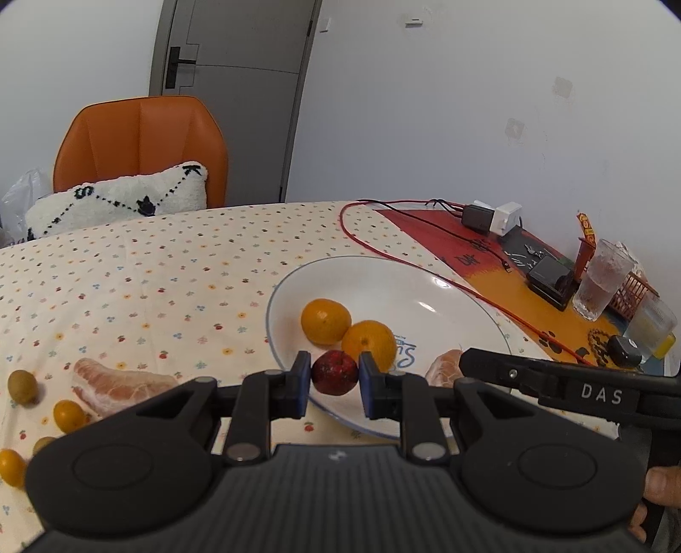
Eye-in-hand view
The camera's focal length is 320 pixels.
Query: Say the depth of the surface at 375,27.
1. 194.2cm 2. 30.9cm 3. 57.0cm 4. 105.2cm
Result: 4. 105.2cm
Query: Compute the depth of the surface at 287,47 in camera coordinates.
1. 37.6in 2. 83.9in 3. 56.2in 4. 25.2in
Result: 3. 56.2in
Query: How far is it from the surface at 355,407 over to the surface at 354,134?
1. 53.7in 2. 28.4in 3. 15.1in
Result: 1. 53.7in
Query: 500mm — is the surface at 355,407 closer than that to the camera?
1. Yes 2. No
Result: 1. Yes
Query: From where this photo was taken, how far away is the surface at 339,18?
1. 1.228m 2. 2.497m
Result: 1. 1.228m
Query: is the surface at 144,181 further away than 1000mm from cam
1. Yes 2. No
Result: 2. No
